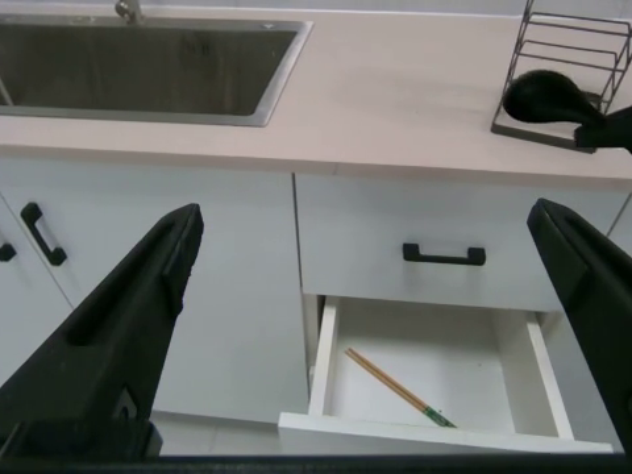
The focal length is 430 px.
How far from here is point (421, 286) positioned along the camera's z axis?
1.875 ft

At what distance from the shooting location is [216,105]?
85.6cm

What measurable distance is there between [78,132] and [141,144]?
0.08 metres

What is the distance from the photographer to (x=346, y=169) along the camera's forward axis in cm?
45.2

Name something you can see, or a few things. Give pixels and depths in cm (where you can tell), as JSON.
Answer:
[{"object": "drawer", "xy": [447, 432], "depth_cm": 47.2}, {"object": "wire rack", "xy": [577, 59]}]

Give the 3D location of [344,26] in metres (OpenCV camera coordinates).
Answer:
(0.056, -0.387, 0.808)

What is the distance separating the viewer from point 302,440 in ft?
1.59

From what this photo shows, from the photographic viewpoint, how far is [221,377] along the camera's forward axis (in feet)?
2.52

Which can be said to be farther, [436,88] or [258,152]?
[436,88]

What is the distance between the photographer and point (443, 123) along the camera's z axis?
511 millimetres

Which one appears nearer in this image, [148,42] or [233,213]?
[233,213]

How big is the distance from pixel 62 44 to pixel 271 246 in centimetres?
62.4

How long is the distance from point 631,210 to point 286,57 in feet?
1.67

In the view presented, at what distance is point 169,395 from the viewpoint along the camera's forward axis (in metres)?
0.83

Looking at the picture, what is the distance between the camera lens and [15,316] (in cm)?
72.4

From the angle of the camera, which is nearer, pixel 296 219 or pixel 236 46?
pixel 296 219

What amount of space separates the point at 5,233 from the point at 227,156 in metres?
0.36

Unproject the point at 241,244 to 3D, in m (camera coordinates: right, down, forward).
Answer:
(-0.091, 0.009, 0.558)
